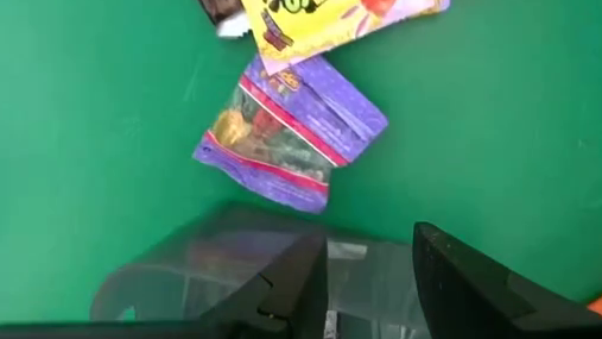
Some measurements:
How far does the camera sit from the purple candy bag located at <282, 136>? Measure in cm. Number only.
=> 18.9
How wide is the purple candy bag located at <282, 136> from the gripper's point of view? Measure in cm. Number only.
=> 6.4
